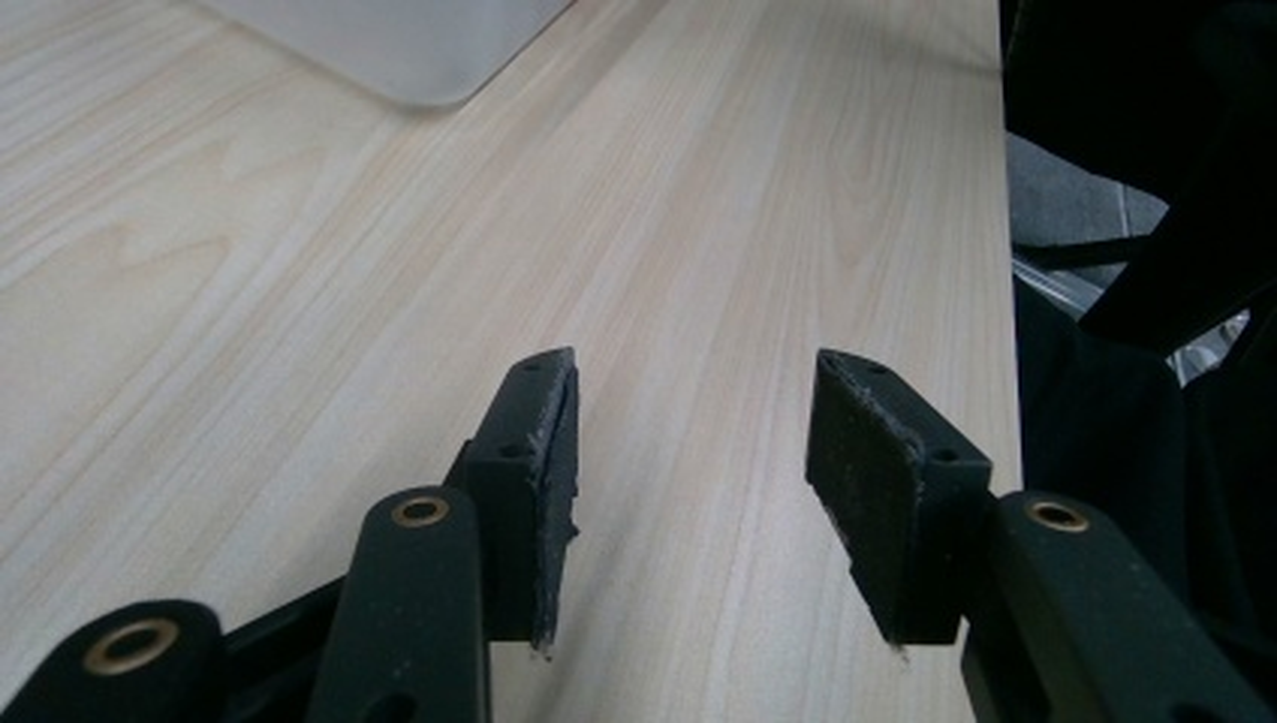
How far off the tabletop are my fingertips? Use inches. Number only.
2.2
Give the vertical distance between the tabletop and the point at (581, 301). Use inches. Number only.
0.0
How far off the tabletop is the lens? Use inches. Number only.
5.9
